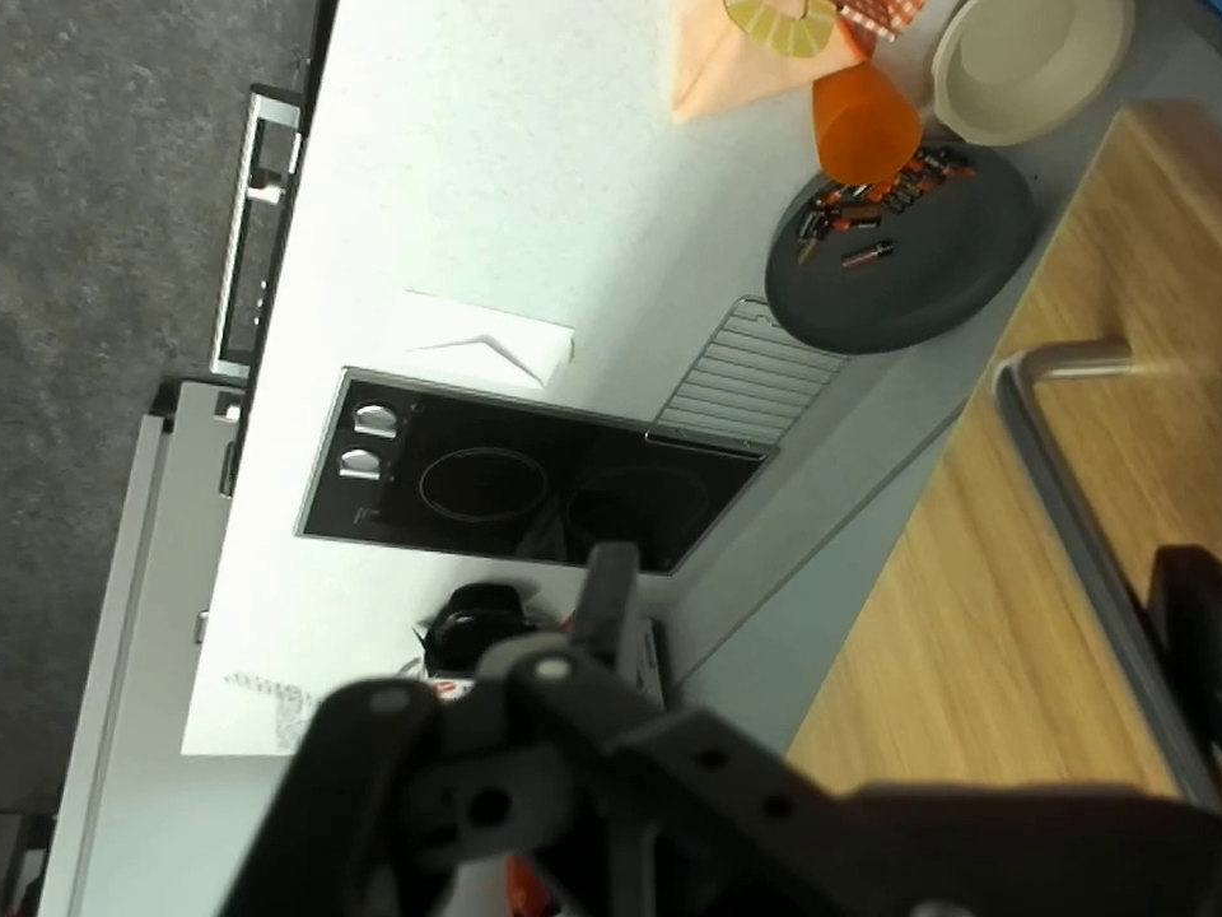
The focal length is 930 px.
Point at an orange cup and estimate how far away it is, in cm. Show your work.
Position in the image: (864, 116)
Edge pixels: (846, 69), (882, 179)
Apparent size = √((882 − 846)² + (179 − 69)²) = 116 px
Real size ≈ 8.7 cm
Distance from the camera = focal length × real size / apparent size = 930 × 8.7 / 116 = 69.7 cm
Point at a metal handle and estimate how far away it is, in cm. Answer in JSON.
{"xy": [1090, 558], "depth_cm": 16.1}
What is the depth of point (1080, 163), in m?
0.862
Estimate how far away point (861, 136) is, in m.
0.714
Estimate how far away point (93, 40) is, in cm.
147.2
